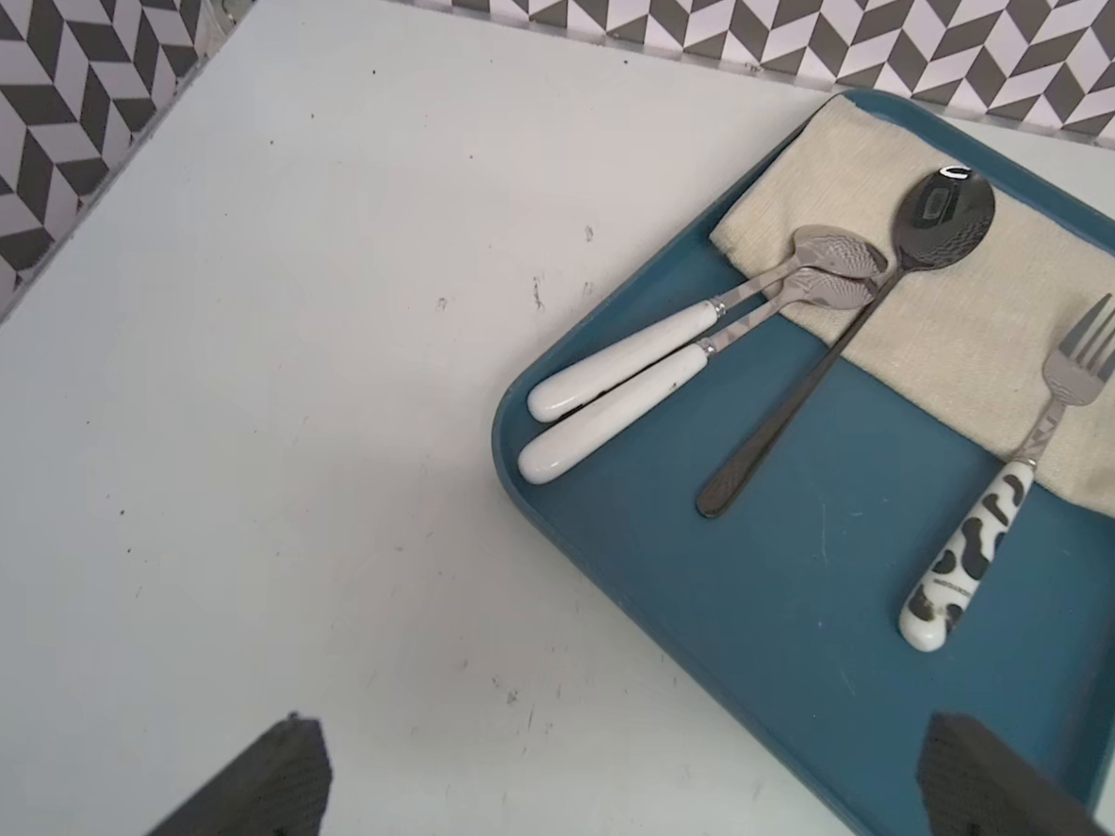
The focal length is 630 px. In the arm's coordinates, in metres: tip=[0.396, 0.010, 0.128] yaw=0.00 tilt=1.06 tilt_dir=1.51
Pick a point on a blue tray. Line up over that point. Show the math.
Blue tray: at (768, 596)
Where the gripper would land: (539, 773)
Error right in the picture ≈ 0.082 m
Error up in the picture ≈ 0.052 m
Picture right, in the arm's axes = (cos(yaw), sin(yaw)) = (cos(0.00), sin(0.00)) = (1.000, 0.000)
Picture up, in the arm's axes = (-sin(yaw), cos(yaw)) = (0.000, 1.000)
Move = error right × picture right + error up × picture up = 0.082 × (1.000, 0.000) + 0.052 × (0.000, 1.000) = (0.082, 0.052) m
Target = tip + move = (0.396, 0.010) + (0.082, 0.052) = (0.478, 0.062) m
Distance to move = √(0.082² + 0.052²) = 0.097 m
Lined up before the move (within 0.02 m)? 0.097 ≥ 0.02, so no
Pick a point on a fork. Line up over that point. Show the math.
Fork: at (1076, 371)
Where the gripper would land: (539, 773)
Error right in the picture ≈ 0.229 m
Error up in the picture ≈ 0.141 m
Picture right, in the arm's axes = (cos(yaw), sin(yaw)) = (cos(0.00), sin(0.00)) = (1.000, 0.000)
Picture up, in the arm's axes = (-sin(yaw), cos(yaw)) = (0.000, 1.000)
Move = error right × picture right + error up × picture up = 0.229 × (1.000, 0.000) + 0.141 × (0.000, 1.000) = (0.229, 0.141) m
Target = tip + move = (0.396, 0.010) + (0.229, 0.141) = (0.625, 0.151) m
Distance to move = √(0.229² + 0.141²) = 0.269 m
Lined up before the move (within 0.02 m)? 0.269 ≥ 0.02, so no
